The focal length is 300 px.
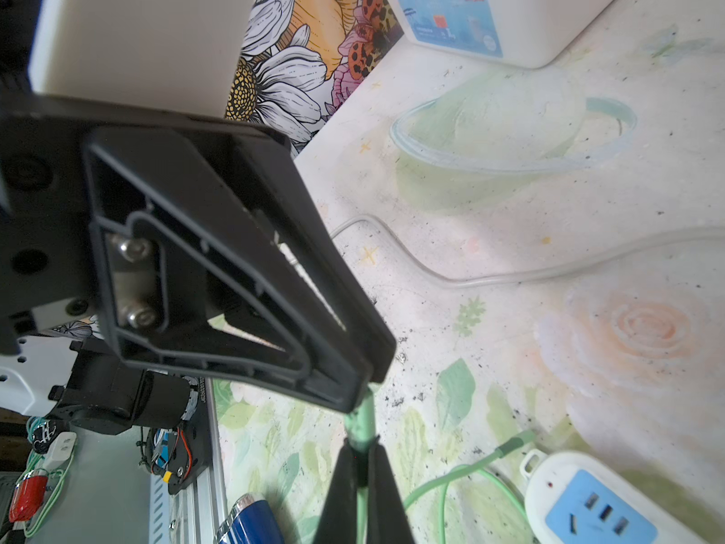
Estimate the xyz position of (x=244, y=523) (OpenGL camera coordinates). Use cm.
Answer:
(-10.1, -20.0, -25.2)

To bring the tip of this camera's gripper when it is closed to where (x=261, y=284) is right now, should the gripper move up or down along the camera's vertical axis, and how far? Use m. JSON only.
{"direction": "up", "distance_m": 0.051}

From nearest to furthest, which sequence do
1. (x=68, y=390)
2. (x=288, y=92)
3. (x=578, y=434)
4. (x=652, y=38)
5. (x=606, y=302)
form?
(x=578, y=434) < (x=606, y=302) < (x=652, y=38) < (x=68, y=390) < (x=288, y=92)

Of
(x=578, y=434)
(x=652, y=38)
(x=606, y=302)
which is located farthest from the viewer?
(x=652, y=38)

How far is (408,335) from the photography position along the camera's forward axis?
28.1cm

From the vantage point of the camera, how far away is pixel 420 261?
1.023 ft

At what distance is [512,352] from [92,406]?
0.40 metres

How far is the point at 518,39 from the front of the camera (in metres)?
0.32

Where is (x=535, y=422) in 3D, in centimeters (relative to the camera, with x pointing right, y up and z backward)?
(11.7, -9.4, -20.1)

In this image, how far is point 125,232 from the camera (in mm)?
81

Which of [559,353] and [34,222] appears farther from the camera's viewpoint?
[559,353]

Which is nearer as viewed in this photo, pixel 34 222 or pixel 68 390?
pixel 34 222

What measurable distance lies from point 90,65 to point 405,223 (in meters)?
0.29

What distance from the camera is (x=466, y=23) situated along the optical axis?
35.6 cm

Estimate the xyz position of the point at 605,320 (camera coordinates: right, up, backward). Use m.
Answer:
(0.165, -0.031, -0.205)

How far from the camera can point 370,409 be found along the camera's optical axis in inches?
3.32

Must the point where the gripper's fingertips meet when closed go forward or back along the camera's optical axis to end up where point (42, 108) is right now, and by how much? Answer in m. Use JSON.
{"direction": "back", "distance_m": 0.022}

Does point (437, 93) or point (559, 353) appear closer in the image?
point (559, 353)

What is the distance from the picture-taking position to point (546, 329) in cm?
22.2

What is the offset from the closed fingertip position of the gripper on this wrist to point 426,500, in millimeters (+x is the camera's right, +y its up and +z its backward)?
(46, -100, -122)

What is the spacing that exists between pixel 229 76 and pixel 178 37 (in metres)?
0.02

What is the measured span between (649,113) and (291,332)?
0.33 m

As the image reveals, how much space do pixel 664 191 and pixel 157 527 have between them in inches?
23.22

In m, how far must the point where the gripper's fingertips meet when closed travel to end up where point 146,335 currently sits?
0.08

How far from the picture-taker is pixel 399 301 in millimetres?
303

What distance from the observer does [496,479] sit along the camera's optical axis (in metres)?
0.20

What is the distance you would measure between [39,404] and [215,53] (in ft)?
1.19
